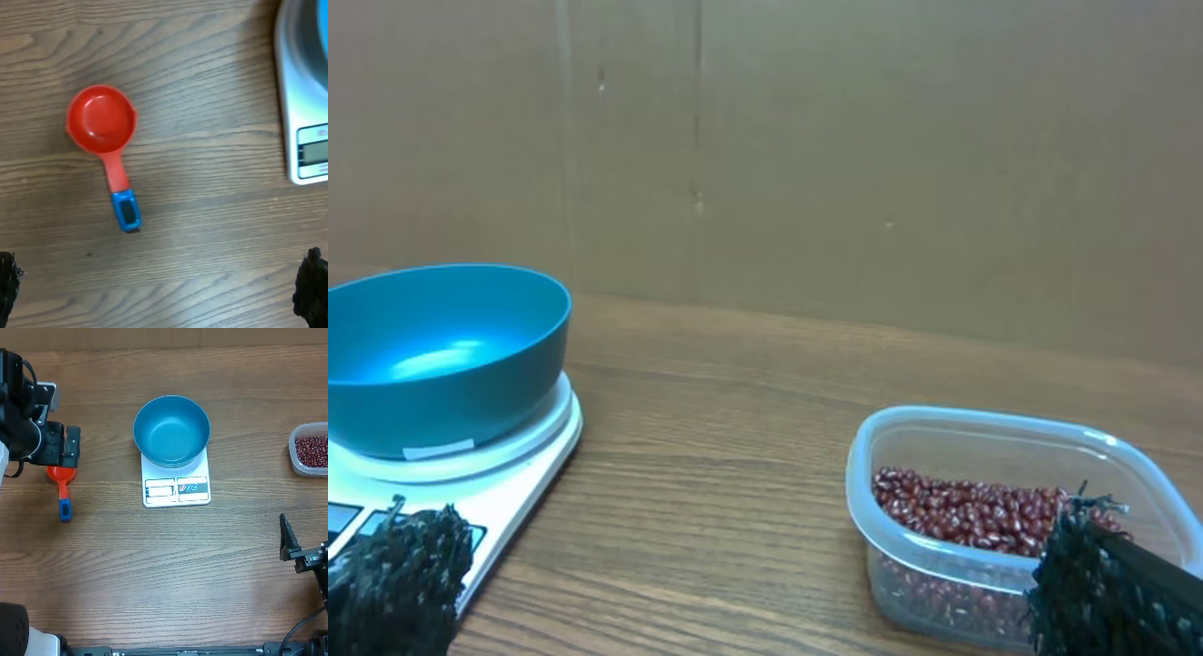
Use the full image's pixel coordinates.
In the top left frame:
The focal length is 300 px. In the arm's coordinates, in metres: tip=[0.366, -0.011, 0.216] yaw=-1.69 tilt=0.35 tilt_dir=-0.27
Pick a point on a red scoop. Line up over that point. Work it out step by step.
Red scoop: pixel (108, 145)
Where the gripper would land: (149, 174)
Offset right in the picture ≈ -0.041 m
Offset up in the picture ≈ 0.030 m
Picture right, in the arm's axes = (cos(yaw), sin(yaw)) = (cos(-1.69), sin(-1.69)) = (-0.119, -0.993)
Picture up, in the arm's axes = (-sin(yaw), cos(yaw)) = (0.993, -0.119)
Move = offset right × picture right + offset up × picture up = -0.041 × (-0.119, -0.993) + 0.030 × (0.993, -0.119) = (0.035, 0.037) m
New position = tip + move = (0.366, -0.011) + (0.035, 0.037) = (0.401, 0.026) m
Distance to move = √(0.035² + 0.037²) = 0.051 m
Lined up before moving (within 0.02 m)? 0.051 ≥ 0.02, so no
